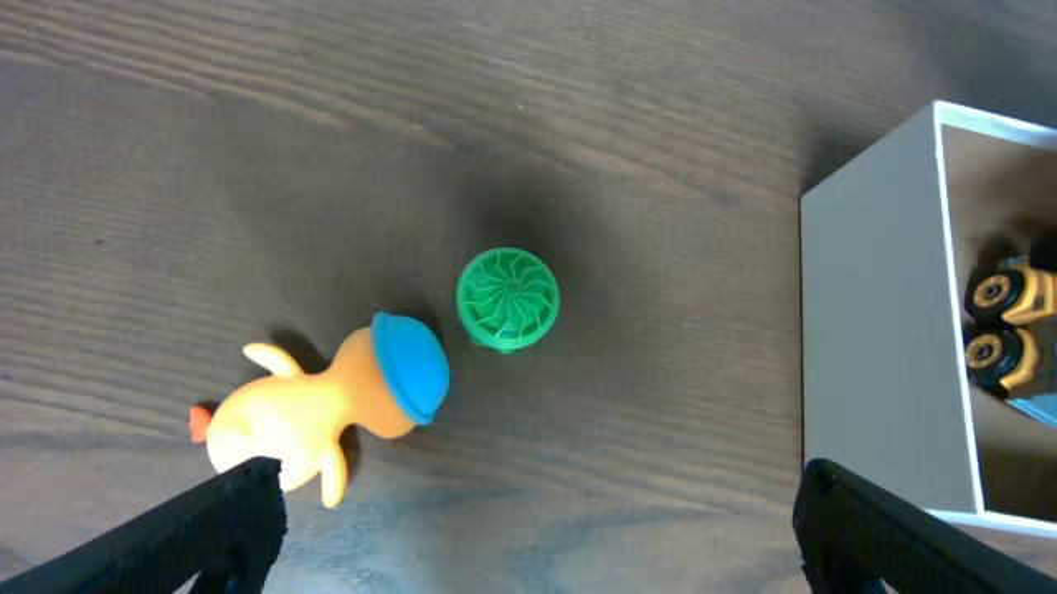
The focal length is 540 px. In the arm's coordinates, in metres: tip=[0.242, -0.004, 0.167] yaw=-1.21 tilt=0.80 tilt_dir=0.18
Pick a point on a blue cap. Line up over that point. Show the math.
Blue cap: pixel (408, 352)
Where the gripper would land: (462, 480)
Error right in the image ≈ -0.029 m
Error up in the image ≈ 0.053 m
Image right, in the arm's axes = (cos(yaw), sin(yaw)) = (cos(-1.21), sin(-1.21)) = (0.353, -0.936)
Image up, in the arm's axes = (-sin(yaw), cos(yaw)) = (0.936, 0.353)
Move = error right × image right + error up × image up = -0.029 × (0.353, -0.936) + 0.053 × (0.936, 0.353) = (0.039, 0.046) m
Goal = tip + move = (0.242, -0.004) + (0.039, 0.046) = (0.281, 0.042) m
Length of the move = √(0.039² + 0.046²) = 0.060 m
Lined up before the move (within 0.02 m)? 0.060 ≥ 0.02, so no
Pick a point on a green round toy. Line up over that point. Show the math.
Green round toy: pixel (507, 302)
Where the gripper would land: (462, 480)
Error right in the image ≈ 0.017 m
Error up in the image ≈ 0.084 m
Image right, in the arm's axes = (cos(yaw), sin(yaw)) = (cos(-1.21), sin(-1.21)) = (0.353, -0.936)
Image up, in the arm's axes = (-sin(yaw), cos(yaw)) = (0.936, 0.353)
Move = error right × image right + error up × image up = 0.017 × (0.353, -0.936) + 0.084 × (0.936, 0.353) = (0.085, 0.014) m
Goal = tip + move = (0.242, -0.004) + (0.085, 0.014) = (0.327, 0.010) m
Length of the move = √(0.085² + 0.014²) = 0.086 m
Lined up before the move (within 0.02 m)? 0.086 ≥ 0.02, so no
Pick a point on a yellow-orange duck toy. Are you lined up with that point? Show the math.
Yellow-orange duck toy: pixel (281, 419)
Where the gripper would land: (462, 480)
Error right in the image ≈ -0.077 m
Error up in the image ≈ 0.023 m
Image right, in the arm's axes = (cos(yaw), sin(yaw)) = (cos(-1.21), sin(-1.21)) = (0.353, -0.936)
Image up, in the arm's axes = (-sin(yaw), cos(yaw)) = (0.936, 0.353)
Move = error right × image right + error up × image up = -0.077 × (0.353, -0.936) + 0.023 × (0.936, 0.353) = (-0.006, 0.080) m
Goal = tip + move = (0.242, -0.004) + (-0.006, 0.080) = (0.236, 0.076) m
Length of the move = √((-0.006)² + 0.080²) = 0.080 m
Lined up (within 0.02 m)? 0.080 ≥ 0.02, so no
